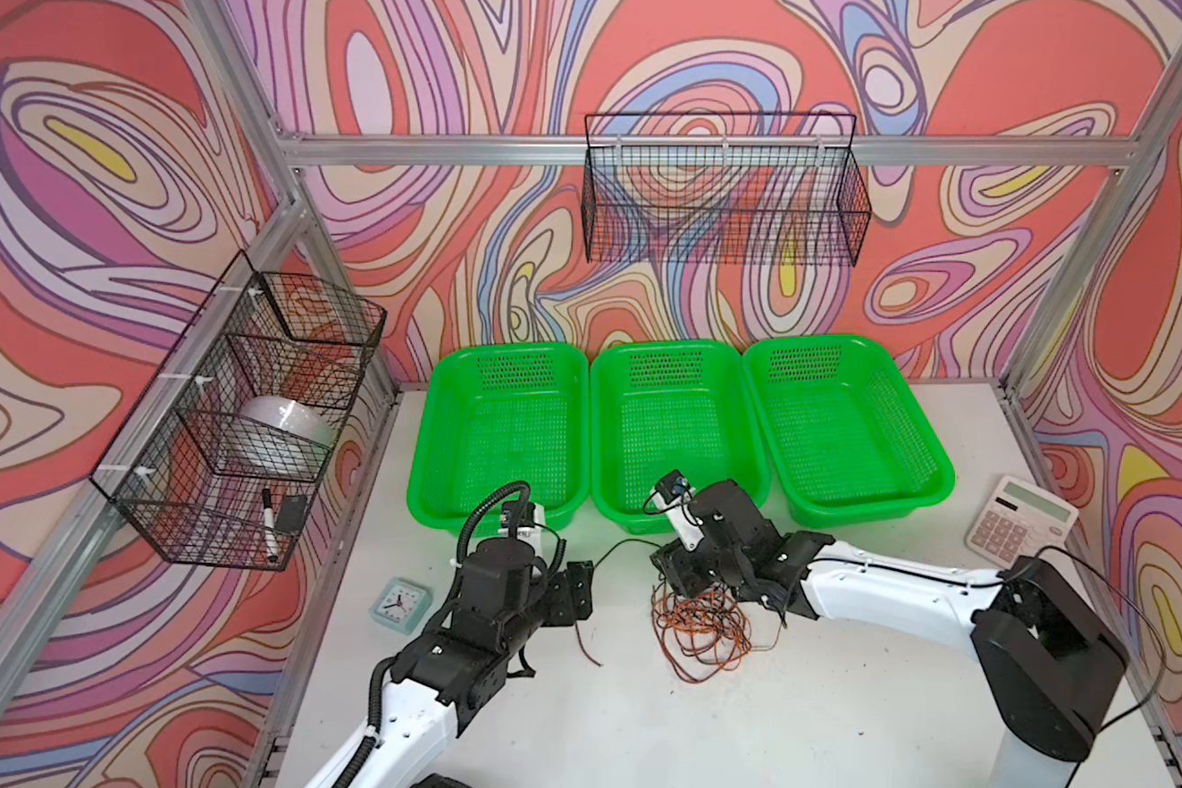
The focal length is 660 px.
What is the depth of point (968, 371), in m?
1.297
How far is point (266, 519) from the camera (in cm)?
73.6
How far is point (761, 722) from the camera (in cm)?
84.7
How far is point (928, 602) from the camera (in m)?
0.533
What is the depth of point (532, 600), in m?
0.700
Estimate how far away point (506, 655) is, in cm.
60.8
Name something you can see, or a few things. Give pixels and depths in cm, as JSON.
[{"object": "small green alarm clock", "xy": [399, 604], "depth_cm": 91.9}]
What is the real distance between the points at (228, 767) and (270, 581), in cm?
23.2
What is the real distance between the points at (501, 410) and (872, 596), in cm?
80.8
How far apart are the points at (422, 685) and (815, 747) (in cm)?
50.8
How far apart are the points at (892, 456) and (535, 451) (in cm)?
61.0
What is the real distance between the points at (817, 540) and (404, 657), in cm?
40.2
